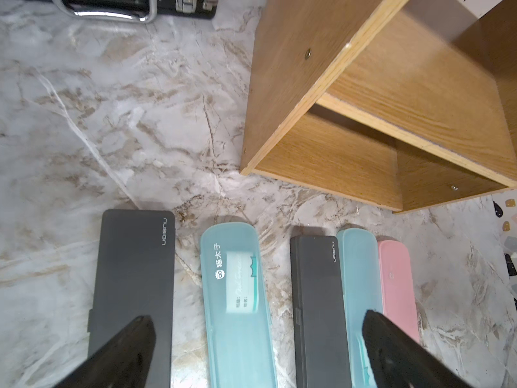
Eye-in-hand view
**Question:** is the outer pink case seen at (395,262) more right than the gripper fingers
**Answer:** yep

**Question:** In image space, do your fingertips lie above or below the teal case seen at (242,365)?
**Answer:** above

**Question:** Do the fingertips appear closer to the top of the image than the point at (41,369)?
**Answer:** yep

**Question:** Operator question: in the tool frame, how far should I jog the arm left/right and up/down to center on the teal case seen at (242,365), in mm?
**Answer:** 19 to the left, 172 down

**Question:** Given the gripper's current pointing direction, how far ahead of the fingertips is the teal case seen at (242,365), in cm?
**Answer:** 7.6

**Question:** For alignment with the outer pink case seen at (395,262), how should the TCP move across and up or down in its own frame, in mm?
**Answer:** 231 to the right, 162 down

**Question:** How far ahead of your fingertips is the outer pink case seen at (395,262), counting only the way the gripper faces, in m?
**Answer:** 0.222

